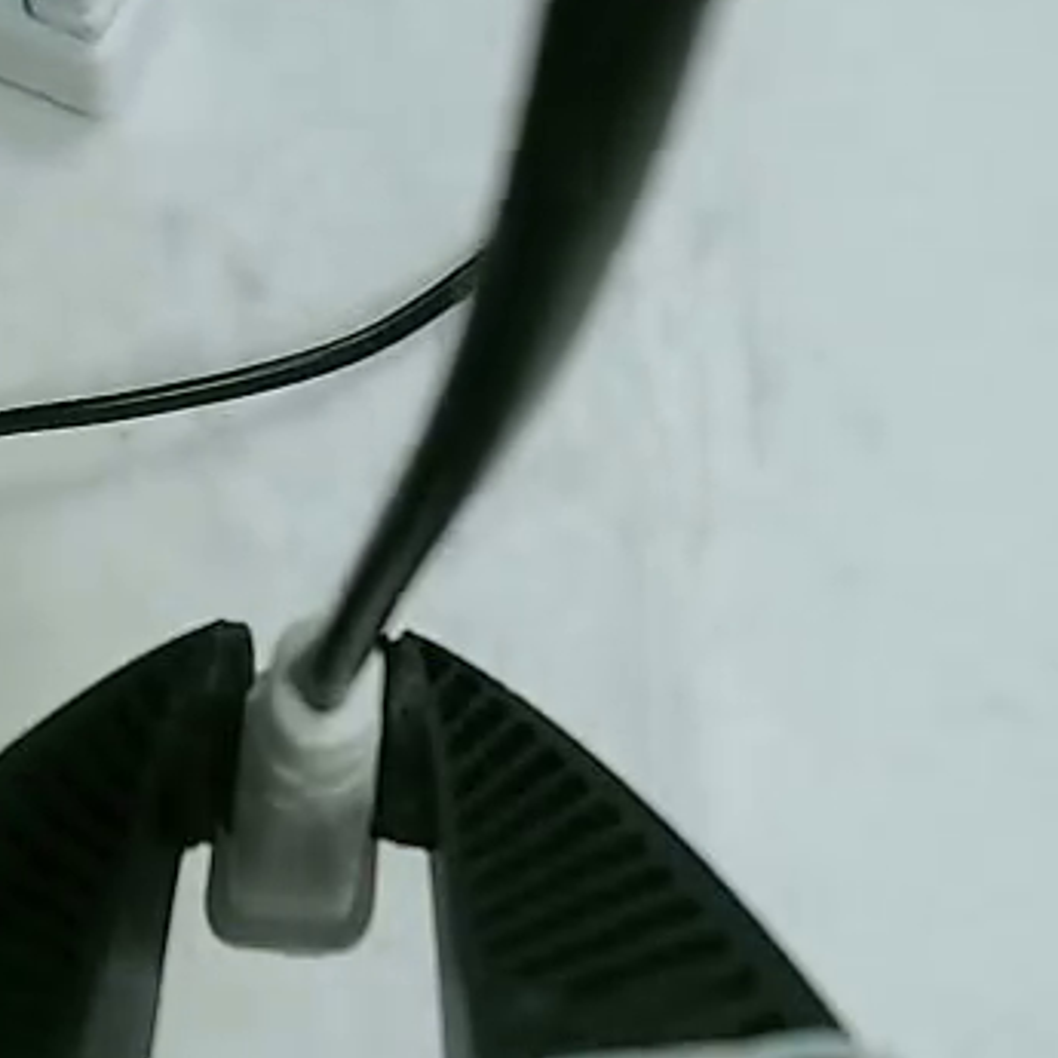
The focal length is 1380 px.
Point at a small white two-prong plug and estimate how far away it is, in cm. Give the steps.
Location: (295, 817)
Opposite edges: (236, 780), (376, 794)
Size in the image = √((376 − 236)² + (794 − 780)²) = 141 px
Real size ≈ 1.3 cm
Distance from the camera = focal length × real size / size in the image = 1380 × 1.3 / 141 = 12.7 cm
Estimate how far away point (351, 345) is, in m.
0.25
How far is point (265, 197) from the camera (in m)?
0.26
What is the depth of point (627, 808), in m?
0.11
